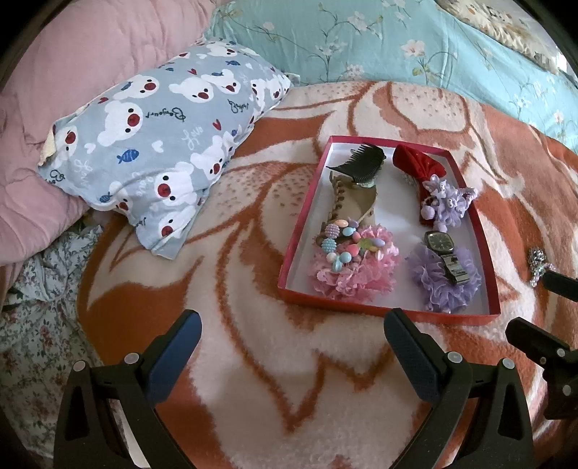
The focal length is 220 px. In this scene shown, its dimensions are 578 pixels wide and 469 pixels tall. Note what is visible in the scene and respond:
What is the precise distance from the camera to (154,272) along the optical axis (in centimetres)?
30.9

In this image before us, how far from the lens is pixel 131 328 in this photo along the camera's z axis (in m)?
0.26

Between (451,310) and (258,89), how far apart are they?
536 millimetres

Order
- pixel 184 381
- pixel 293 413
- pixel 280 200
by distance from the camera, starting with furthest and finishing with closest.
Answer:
pixel 280 200
pixel 184 381
pixel 293 413

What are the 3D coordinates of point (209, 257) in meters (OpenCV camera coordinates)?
(-0.114, 0.015, 0.301)

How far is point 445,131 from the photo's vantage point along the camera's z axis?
390 mm

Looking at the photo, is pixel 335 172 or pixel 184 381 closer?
pixel 184 381

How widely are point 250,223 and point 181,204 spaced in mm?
129

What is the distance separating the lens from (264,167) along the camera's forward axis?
392mm

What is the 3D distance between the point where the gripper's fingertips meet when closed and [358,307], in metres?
0.11

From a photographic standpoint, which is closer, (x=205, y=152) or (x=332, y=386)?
(x=332, y=386)

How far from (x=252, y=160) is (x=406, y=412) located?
0.46m

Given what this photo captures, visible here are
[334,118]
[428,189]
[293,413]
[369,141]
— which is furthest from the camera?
[334,118]

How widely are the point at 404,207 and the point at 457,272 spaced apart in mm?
133

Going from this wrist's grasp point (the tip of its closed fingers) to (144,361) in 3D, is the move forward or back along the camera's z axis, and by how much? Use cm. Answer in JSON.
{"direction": "back", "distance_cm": 6.8}

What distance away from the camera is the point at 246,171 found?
15.67 inches

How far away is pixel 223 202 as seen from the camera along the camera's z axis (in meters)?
0.36

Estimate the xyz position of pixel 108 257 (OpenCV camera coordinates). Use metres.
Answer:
(-0.384, 0.023, 0.362)

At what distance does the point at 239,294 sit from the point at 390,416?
212 mm

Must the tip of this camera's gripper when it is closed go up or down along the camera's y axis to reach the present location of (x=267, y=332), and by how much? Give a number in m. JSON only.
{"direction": "down", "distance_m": 0.056}

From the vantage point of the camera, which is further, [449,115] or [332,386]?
[449,115]

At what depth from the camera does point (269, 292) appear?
0.25m

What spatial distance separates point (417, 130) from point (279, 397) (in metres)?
0.55

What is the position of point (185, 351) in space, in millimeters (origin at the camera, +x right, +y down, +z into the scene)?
(-47, 47, 85)

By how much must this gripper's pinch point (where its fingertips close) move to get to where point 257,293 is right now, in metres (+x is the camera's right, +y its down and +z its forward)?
(-0.039, 0.019, 0.125)

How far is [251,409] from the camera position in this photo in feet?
0.58

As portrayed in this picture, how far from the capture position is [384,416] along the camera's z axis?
0.488 ft
